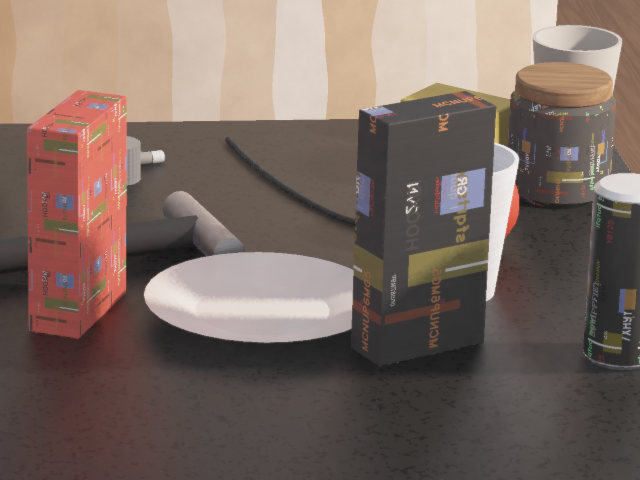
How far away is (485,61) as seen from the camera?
283.4 centimetres

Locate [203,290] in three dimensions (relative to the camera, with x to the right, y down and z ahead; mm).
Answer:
(-88, 38, 2186)

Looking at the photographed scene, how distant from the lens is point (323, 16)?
110.11 inches

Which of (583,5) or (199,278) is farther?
(583,5)

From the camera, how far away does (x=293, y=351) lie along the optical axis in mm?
2098

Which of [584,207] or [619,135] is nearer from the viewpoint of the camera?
[584,207]

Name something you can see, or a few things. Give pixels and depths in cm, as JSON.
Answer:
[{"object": "box", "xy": [422, 226], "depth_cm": 205.5}]

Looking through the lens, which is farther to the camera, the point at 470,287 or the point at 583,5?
the point at 583,5

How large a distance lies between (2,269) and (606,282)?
0.472 meters

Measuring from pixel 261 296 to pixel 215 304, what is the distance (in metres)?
0.038

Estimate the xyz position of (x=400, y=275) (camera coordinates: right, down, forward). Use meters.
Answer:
(0.057, 0.025, 2.059)

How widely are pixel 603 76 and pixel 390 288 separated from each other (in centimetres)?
41.7

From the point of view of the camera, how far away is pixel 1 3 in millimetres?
2753

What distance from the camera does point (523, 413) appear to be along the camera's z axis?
200.8cm

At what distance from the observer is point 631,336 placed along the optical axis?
2.069 metres

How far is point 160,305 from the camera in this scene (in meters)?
2.136

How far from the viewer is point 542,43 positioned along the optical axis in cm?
245.4

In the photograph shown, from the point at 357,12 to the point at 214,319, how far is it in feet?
2.382
